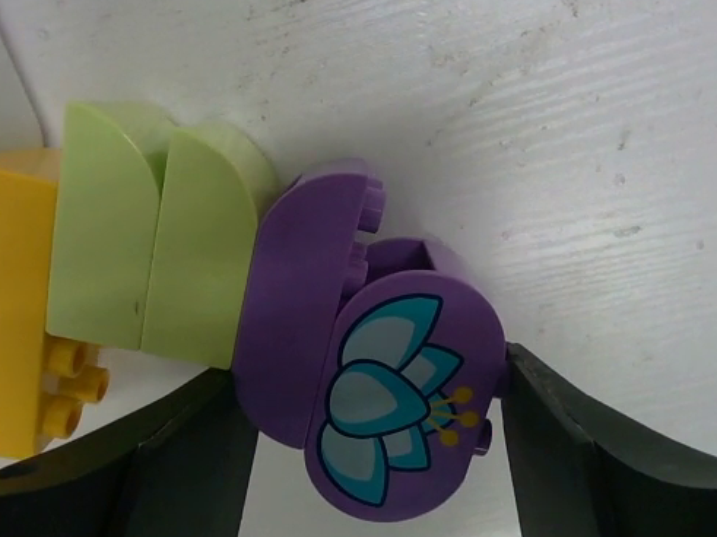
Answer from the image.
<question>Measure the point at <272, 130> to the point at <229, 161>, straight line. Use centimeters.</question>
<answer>About 3.7 centimeters apart.</answer>
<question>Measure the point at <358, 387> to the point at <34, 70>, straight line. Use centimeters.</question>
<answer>About 10.7 centimeters apart.</answer>
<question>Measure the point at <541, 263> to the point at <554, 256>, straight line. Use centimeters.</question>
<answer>About 0.4 centimeters apart.</answer>
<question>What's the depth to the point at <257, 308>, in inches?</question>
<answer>The depth is 4.7 inches.</answer>
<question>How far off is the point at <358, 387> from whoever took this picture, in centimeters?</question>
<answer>The camera is 12.5 centimeters from the point at <358, 387>.</answer>
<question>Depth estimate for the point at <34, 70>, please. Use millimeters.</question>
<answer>143 millimeters or so.</answer>
